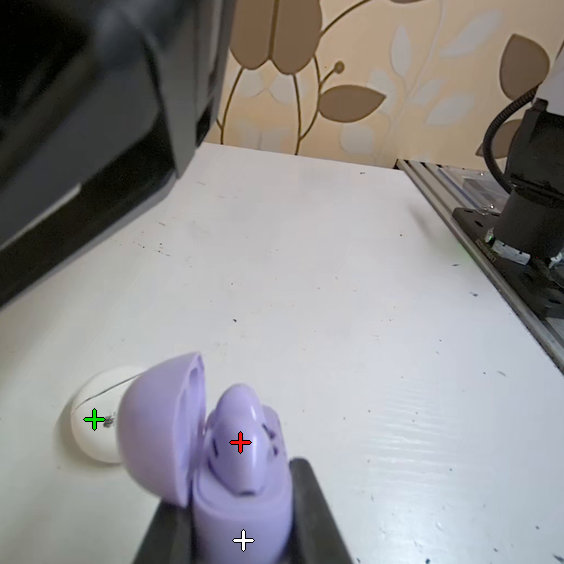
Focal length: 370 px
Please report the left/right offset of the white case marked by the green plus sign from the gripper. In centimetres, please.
7.2 to the left
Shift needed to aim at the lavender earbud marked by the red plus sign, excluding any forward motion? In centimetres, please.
0.0 to the left, then 2.3 up
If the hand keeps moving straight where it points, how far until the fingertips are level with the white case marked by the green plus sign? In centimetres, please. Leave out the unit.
7.1
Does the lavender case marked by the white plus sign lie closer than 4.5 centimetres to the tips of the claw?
Yep
